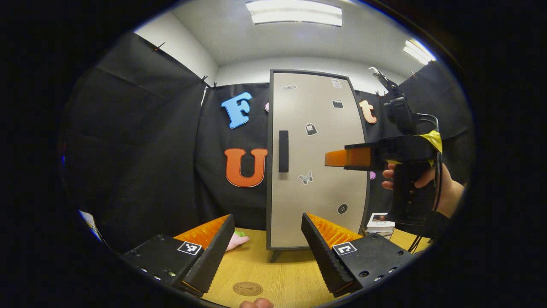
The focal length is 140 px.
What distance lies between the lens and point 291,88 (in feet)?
1.583

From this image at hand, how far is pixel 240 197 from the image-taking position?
2.769 ft

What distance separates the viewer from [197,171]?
881 mm

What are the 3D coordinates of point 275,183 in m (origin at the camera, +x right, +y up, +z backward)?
(0.013, -0.104, -0.430)

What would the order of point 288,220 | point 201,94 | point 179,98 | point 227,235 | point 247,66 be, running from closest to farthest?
point 227,235 < point 288,220 < point 179,98 < point 201,94 < point 247,66

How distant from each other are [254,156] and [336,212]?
2.039 feet

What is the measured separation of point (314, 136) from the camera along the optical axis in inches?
17.67

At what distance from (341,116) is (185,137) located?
3.033 feet

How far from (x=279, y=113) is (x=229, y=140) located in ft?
1.878

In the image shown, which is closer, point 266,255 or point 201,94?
point 266,255

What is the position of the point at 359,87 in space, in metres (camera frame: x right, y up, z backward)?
(0.938, 0.812, -1.076)

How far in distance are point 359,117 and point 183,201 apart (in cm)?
111.3

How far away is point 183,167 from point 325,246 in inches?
36.84

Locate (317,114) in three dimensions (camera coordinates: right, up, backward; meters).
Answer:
(0.169, 0.167, -0.460)

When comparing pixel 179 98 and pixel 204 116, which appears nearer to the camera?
pixel 179 98

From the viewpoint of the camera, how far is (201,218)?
0.842 meters

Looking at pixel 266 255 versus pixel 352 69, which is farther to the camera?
pixel 352 69

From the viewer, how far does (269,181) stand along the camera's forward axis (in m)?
0.429

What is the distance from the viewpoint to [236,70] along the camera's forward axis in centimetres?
150.2

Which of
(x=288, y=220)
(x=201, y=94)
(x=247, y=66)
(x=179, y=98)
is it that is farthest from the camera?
(x=247, y=66)

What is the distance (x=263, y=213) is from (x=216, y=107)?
972 mm

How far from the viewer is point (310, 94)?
475 millimetres

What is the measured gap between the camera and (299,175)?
43.2cm
